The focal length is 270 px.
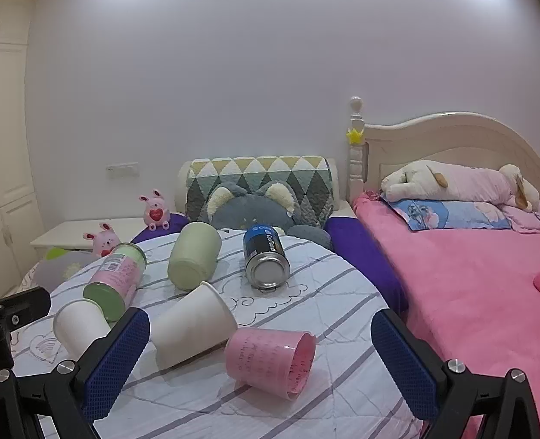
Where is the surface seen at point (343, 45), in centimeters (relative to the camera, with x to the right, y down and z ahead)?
(36.2, -84.2, 105.2)

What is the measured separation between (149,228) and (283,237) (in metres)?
0.674

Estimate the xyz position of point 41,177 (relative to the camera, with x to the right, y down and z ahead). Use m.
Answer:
(-1.643, -0.337, 1.376)

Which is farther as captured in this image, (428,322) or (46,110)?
(46,110)

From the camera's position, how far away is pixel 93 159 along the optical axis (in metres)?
1.328

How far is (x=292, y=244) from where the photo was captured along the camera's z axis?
515mm

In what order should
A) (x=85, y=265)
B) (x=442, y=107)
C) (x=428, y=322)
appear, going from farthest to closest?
(x=442, y=107) > (x=85, y=265) > (x=428, y=322)

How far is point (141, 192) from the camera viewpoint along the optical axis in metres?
1.395

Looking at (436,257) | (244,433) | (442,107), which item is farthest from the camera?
(442,107)

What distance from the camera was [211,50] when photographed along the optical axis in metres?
1.096

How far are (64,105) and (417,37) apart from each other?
2.083 m

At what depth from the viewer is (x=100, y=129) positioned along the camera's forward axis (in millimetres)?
1262

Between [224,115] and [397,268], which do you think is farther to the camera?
[224,115]

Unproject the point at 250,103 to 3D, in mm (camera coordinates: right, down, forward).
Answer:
(-87, -558, 1194)

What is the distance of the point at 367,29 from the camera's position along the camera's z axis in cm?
100.3

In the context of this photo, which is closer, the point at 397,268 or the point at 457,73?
the point at 397,268

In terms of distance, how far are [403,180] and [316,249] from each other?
867mm

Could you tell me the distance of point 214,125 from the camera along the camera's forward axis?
1243 mm

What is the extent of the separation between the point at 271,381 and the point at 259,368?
0.051ft

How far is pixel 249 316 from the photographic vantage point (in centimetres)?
32.0

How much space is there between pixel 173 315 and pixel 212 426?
11.9cm

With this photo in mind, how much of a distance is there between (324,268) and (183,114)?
1137mm

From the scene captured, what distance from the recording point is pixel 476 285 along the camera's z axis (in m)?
0.554
